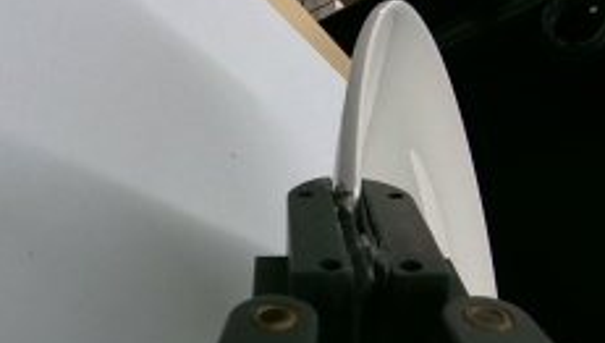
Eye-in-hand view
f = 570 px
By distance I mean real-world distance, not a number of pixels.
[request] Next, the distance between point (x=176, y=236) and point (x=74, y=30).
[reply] 3.6 inches
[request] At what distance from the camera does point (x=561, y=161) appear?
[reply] 46.3 inches
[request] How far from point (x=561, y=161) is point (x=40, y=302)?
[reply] 46.6 inches
